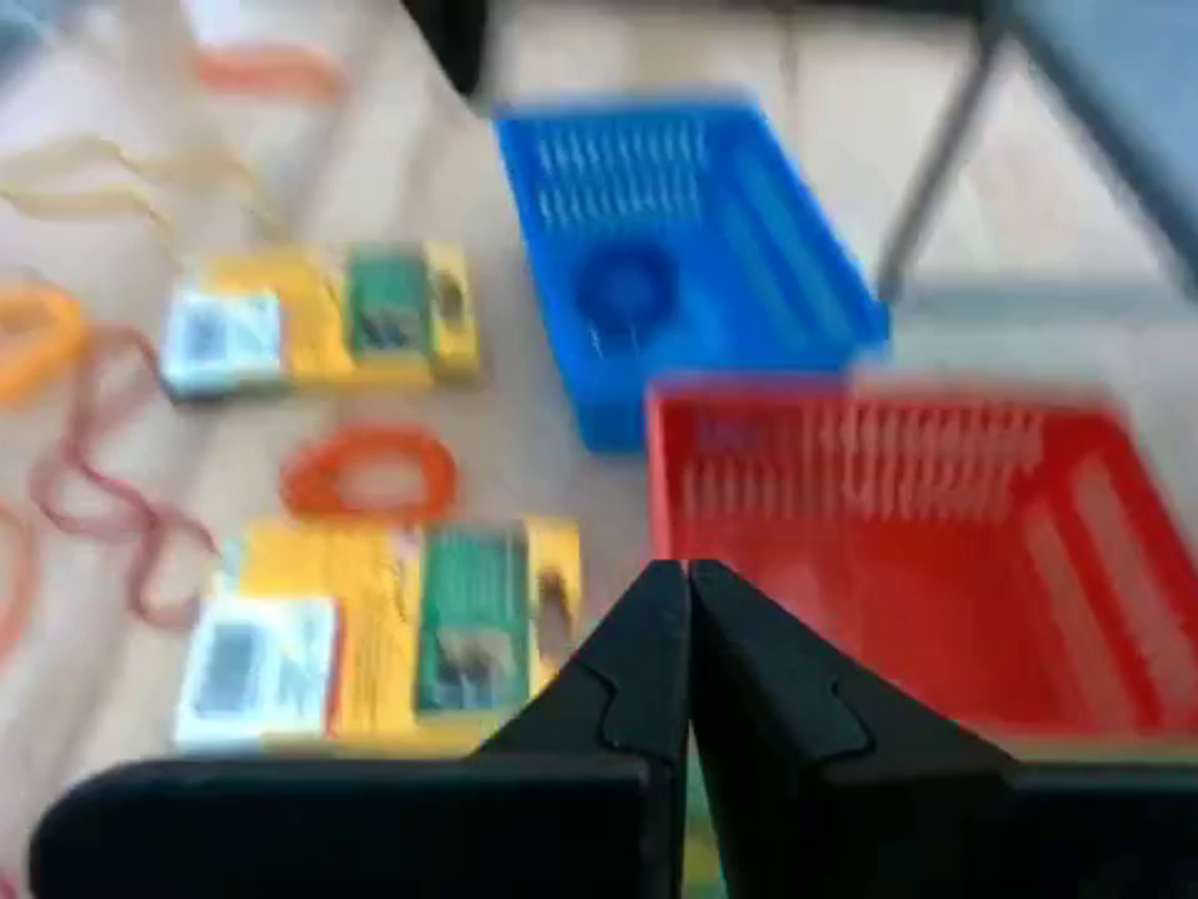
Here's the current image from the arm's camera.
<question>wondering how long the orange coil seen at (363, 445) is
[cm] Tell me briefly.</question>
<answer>Maybe 5.7 centimeters.</answer>
